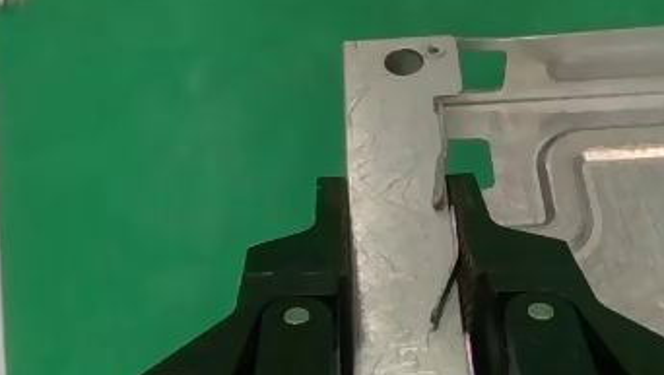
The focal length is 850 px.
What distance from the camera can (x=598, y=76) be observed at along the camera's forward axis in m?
0.204

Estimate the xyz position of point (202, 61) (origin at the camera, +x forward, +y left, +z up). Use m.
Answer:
(0.296, 0.045, 0.044)

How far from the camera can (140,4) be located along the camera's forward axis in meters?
0.311

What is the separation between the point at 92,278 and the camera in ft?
0.939

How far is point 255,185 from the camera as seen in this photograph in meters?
0.276

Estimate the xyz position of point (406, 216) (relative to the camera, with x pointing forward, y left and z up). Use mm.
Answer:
(154, -14, -5)

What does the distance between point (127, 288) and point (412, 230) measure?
0.508ft

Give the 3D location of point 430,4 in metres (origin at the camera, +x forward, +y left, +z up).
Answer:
(0.272, -0.032, 0.059)

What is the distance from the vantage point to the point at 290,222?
0.268 m

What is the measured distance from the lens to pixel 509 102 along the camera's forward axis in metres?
0.203

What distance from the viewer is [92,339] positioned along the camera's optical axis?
27.9 centimetres

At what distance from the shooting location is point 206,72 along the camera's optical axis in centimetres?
29.4

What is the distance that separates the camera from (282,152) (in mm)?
276
